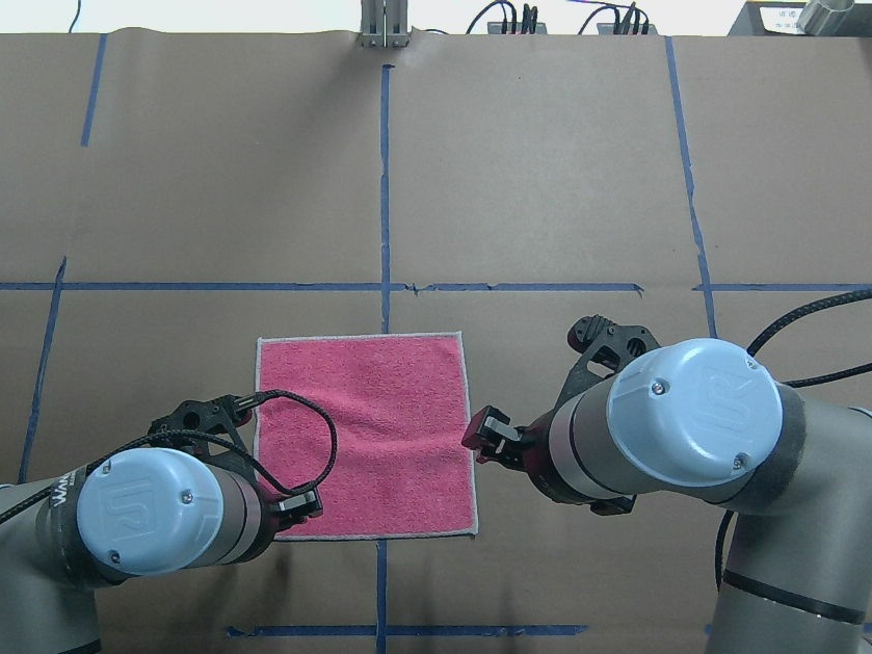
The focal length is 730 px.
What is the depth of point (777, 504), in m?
0.401
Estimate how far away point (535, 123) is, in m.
0.986
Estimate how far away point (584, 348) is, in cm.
54.9
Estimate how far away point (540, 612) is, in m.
0.764
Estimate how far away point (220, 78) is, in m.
1.016
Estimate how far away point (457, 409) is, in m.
0.843
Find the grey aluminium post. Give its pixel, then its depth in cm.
(384, 23), 98.9 cm
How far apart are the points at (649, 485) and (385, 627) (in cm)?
42.5
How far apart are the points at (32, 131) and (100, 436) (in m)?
0.450
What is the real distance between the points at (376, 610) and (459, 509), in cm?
13.9
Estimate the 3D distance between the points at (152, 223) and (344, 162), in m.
0.261
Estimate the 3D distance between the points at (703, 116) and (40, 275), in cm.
89.0
